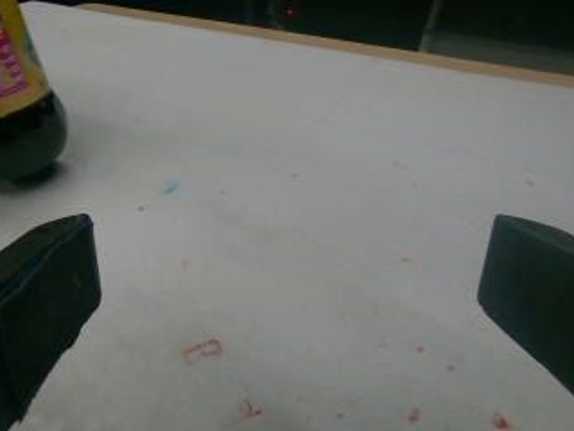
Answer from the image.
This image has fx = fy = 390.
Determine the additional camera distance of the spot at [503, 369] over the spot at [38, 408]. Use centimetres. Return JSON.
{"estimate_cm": 2.5}

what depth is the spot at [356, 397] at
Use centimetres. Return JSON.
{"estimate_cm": 14.2}

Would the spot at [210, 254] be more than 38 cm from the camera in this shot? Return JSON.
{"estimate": false}

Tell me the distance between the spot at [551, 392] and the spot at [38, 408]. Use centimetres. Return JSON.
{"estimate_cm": 18.5}

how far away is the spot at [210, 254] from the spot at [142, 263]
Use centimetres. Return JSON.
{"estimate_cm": 3.3}

